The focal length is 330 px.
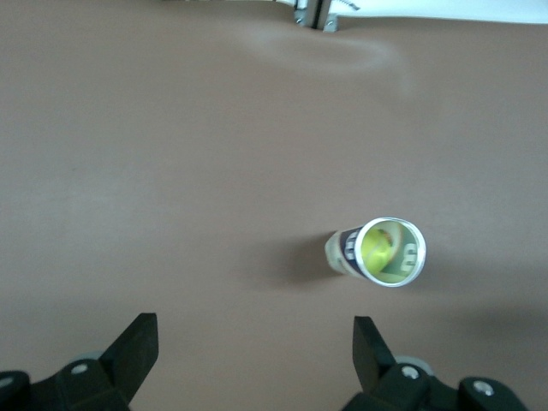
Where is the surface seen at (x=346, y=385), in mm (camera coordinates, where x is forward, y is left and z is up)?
(539, -114, -289)

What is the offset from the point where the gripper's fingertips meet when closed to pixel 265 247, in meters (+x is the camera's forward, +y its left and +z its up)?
(0.399, 0.009, -0.003)

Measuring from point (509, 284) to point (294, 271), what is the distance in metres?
0.370

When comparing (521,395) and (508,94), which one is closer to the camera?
(521,395)

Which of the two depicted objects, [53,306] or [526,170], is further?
[526,170]

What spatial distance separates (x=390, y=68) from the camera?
1.993 ft

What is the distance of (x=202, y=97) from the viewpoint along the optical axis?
593 mm

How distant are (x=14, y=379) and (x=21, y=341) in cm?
57.6

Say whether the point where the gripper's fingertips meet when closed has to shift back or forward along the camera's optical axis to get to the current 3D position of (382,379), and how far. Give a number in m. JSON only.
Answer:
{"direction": "back", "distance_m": 0.061}

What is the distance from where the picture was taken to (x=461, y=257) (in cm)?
56.9

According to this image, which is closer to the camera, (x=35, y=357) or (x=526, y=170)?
(x=35, y=357)

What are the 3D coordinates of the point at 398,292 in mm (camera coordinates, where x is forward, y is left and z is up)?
(560, -206, -141)

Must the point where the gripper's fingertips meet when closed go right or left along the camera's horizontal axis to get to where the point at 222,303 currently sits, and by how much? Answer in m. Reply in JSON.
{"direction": "left", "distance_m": 0.080}

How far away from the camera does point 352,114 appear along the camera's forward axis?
0.596 meters

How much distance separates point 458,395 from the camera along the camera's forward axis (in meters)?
0.098

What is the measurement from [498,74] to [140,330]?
73.3 centimetres

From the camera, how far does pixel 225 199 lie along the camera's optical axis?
57.2cm

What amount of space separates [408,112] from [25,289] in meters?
0.725

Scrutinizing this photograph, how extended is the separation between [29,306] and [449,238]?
71.6cm

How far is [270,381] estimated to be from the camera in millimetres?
537

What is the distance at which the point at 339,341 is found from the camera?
0.547 meters

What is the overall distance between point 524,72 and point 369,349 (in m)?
0.719

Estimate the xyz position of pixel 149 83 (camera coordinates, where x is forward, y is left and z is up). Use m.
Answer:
(0.594, 0.229, 0.226)

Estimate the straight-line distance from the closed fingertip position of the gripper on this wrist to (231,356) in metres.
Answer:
0.421

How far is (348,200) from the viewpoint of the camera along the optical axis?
577 millimetres
